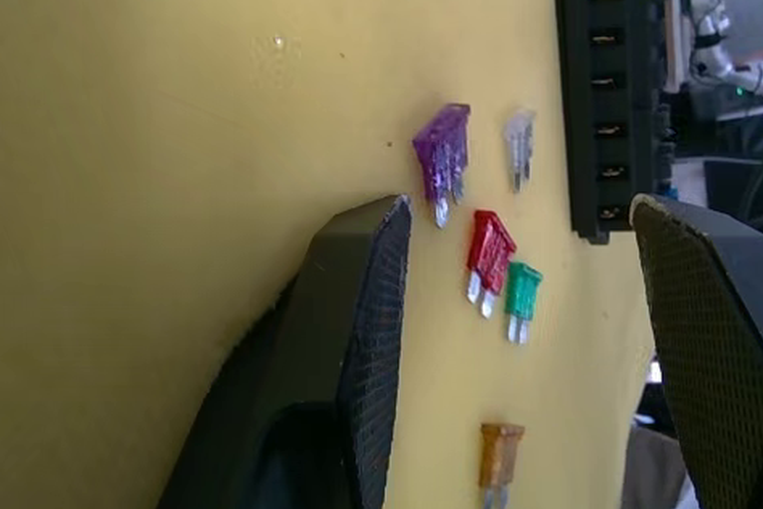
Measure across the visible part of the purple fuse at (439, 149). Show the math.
True span ≈ 2.3 cm
Endpoints: (437, 224), (441, 108)
Span in pixels = sqrt((441 - 437)^2 + (224 - 108)^2) = 116 px
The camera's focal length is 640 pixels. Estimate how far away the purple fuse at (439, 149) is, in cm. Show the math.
Depth = focal length * true span / span in pixels = 640 * 2.3 / 116 = 12.7 cm
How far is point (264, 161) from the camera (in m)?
0.082
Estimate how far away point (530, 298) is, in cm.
17.3
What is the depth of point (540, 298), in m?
0.193
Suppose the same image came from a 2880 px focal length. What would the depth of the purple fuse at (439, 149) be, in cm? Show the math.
Depth = focal length * true span / span in pixels = 2880 * 2.3 / 116 = 57.1 cm
